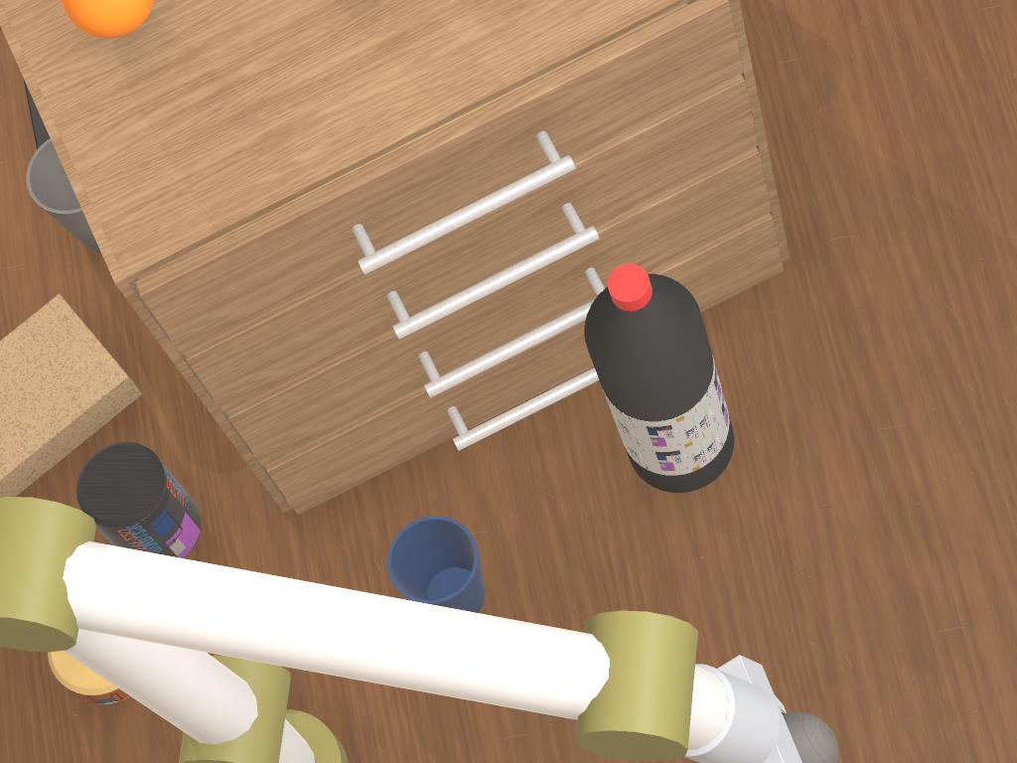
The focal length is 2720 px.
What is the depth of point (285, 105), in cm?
187.7
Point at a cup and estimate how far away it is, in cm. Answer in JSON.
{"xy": [437, 564], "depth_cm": 220.0}
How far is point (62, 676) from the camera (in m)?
2.20
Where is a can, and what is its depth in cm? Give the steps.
Pixel: (138, 501)
Edge pixels: (104, 535), (173, 476)
Size in pixels = sqrt((173 - 104)^2 + (535 - 476)^2) = 91 px
Real size ≈ 7.2 cm
Depth = focal length * real size / size in pixels = 2720 * 7.2 / 91 = 215.2 cm
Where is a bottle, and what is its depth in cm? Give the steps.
Pixel: (659, 380)
Edge pixels: (605, 395), (713, 359)
Size in pixels = sqrt((713 - 605)^2 + (395 - 359)^2) = 114 px
Real size ≈ 8.6 cm
Depth = focal length * real size / size in pixels = 2720 * 8.6 / 114 = 205.2 cm
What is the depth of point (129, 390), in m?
2.31
